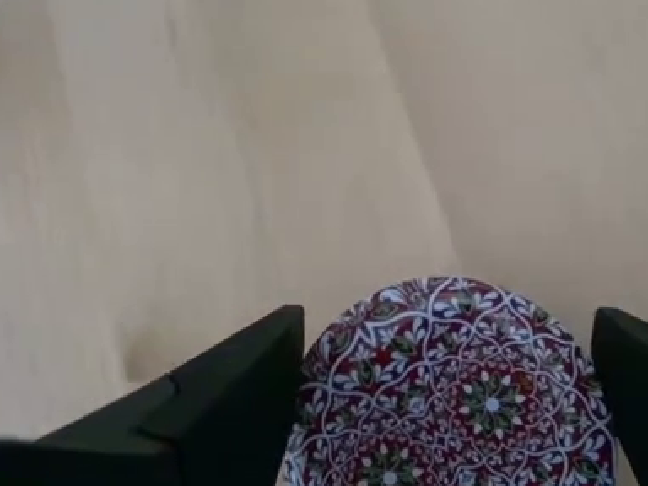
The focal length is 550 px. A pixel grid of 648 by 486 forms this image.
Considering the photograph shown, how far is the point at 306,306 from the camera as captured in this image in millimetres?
147

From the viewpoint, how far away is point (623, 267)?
12.9cm

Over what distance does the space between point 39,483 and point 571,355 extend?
3.13 inches

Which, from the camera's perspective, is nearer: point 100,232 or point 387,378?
point 387,378

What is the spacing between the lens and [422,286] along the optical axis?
0.330 feet

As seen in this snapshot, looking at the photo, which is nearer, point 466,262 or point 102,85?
point 466,262

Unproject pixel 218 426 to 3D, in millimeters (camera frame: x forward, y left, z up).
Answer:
(71, 13, -23)

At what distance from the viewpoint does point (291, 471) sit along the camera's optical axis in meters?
0.100

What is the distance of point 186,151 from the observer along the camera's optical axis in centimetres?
16.3

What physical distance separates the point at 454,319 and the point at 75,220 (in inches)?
4.68

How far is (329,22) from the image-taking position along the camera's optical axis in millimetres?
160

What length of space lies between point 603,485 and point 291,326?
5.9cm

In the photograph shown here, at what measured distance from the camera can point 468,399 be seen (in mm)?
92

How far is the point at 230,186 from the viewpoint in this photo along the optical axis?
15.8 centimetres

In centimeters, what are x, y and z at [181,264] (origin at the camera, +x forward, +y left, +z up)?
(15.7, 3.8, -0.6)

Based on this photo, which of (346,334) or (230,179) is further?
(230,179)

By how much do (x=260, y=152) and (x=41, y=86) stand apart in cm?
7.3

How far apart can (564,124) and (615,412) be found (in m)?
0.080

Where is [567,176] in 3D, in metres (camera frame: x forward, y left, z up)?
(0.136, -0.064, 0.018)

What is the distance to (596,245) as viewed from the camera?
13.2cm

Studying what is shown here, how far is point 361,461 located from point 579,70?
11.5cm

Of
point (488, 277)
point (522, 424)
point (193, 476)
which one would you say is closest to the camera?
point (193, 476)

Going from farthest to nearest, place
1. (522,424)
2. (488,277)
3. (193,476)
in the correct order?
1. (488,277)
2. (522,424)
3. (193,476)
